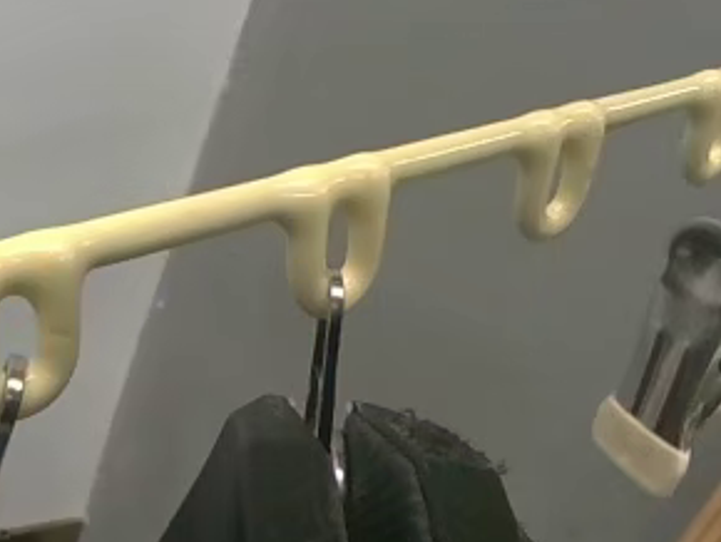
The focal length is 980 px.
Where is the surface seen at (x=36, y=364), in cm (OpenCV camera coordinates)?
(-3.8, 1.1, 10.9)

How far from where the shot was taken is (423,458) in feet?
0.277

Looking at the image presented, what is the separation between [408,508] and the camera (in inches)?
3.00

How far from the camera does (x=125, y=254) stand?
0.106 m

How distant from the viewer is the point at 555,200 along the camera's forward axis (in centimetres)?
15.7

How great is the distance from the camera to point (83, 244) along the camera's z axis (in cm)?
10.0

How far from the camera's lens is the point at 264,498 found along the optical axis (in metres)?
0.075

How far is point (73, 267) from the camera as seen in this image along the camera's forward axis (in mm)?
98

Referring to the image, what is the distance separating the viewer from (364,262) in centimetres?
12.2

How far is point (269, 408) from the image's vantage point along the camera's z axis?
0.094 metres
